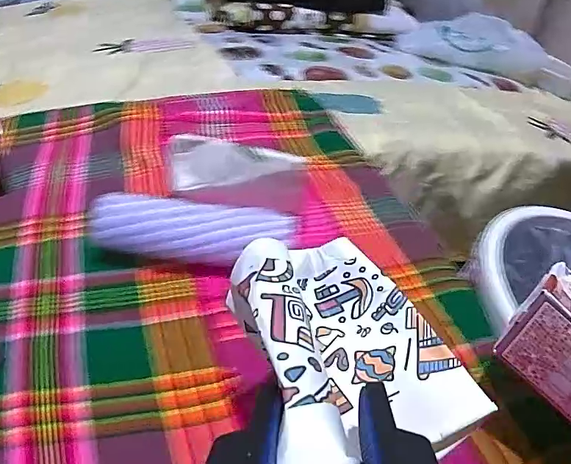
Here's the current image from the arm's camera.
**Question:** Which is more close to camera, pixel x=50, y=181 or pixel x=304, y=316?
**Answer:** The closer one is pixel x=304, y=316.

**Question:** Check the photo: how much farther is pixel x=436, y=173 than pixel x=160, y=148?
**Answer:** Estimated 0.265 m.

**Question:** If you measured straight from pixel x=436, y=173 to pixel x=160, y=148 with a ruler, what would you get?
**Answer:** Approximately 0.406 m.

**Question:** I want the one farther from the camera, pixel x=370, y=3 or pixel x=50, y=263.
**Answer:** The farther one is pixel x=370, y=3.

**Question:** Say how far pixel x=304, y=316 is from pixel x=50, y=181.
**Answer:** Estimated: 0.256 m.

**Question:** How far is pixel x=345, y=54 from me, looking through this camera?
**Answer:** About 0.897 m from the camera.

